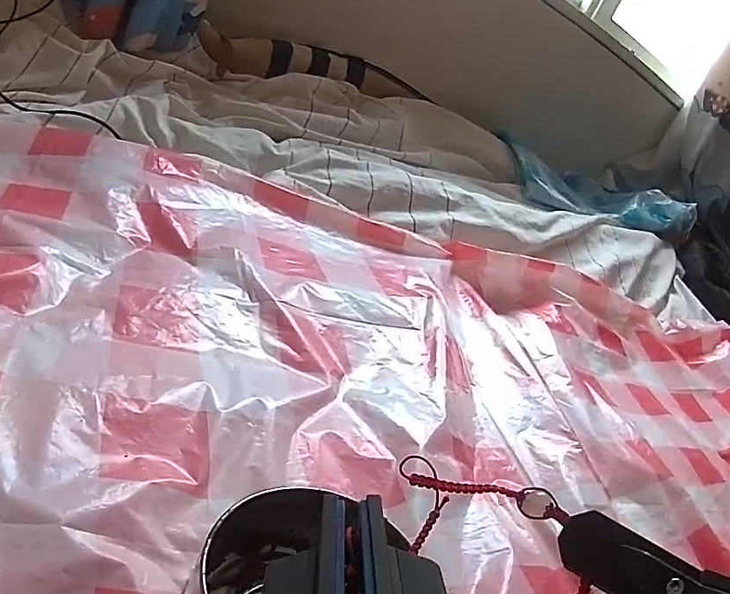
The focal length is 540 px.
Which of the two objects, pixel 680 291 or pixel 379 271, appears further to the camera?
pixel 680 291

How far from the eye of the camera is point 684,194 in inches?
45.44

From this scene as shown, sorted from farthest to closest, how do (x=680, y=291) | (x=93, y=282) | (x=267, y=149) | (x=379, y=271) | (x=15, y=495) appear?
1. (x=680, y=291)
2. (x=267, y=149)
3. (x=379, y=271)
4. (x=93, y=282)
5. (x=15, y=495)

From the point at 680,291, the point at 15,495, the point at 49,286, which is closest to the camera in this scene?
the point at 15,495

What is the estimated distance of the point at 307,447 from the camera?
296 millimetres

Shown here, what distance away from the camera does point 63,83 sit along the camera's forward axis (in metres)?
0.542

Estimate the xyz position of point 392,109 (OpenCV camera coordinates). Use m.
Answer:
(0.050, -0.324, 0.892)

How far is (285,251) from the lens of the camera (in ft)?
1.528

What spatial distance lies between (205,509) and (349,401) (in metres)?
0.134

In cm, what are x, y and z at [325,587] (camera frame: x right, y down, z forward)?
(-0.6, 4.8, 8.1)

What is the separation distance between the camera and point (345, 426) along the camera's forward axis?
324 mm

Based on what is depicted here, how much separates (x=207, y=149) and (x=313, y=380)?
0.356m

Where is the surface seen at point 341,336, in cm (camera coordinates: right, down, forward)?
(-1.7, 2.9, 40.0)

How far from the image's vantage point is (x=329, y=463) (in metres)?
0.293

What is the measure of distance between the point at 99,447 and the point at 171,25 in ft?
2.248

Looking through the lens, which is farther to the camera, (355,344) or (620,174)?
(620,174)

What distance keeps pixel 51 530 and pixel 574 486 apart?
0.324 m

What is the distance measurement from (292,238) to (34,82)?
38.1cm

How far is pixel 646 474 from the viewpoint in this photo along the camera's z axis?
400 mm

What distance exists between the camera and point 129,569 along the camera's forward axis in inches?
7.27

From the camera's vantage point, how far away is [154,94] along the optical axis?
24.64 inches

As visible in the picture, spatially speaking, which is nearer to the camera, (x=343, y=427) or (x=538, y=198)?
(x=343, y=427)

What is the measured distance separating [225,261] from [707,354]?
733 millimetres
